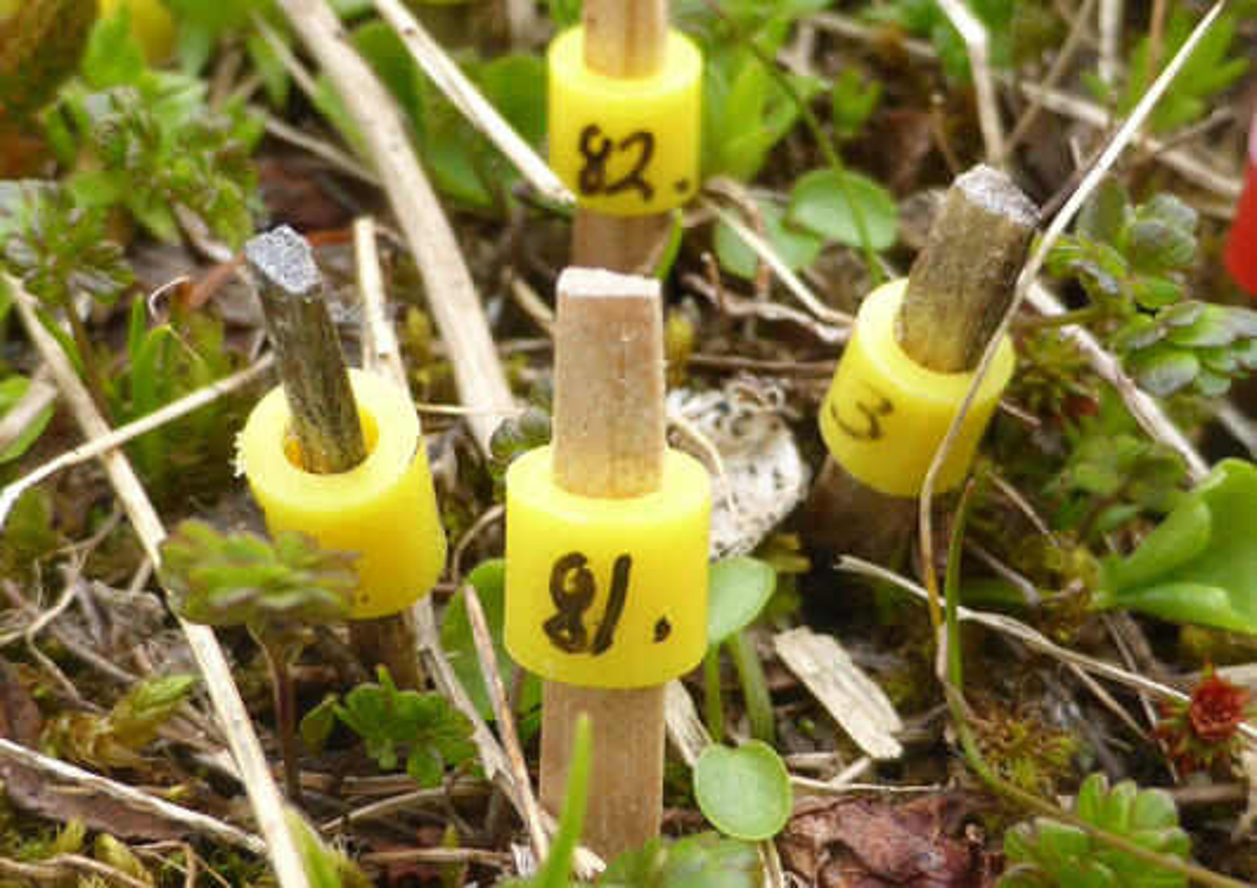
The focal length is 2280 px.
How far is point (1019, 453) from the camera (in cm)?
16.1
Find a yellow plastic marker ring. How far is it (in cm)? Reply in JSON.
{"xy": [356, 496], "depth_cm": 12.3}
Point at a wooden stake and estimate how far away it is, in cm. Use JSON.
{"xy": [607, 467], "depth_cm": 11.9}
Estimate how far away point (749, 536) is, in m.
0.156
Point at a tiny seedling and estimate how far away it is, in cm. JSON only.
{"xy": [259, 600], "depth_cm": 11.5}
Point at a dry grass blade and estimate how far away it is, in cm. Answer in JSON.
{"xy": [505, 721], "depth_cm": 13.3}
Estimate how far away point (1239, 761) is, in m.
0.142
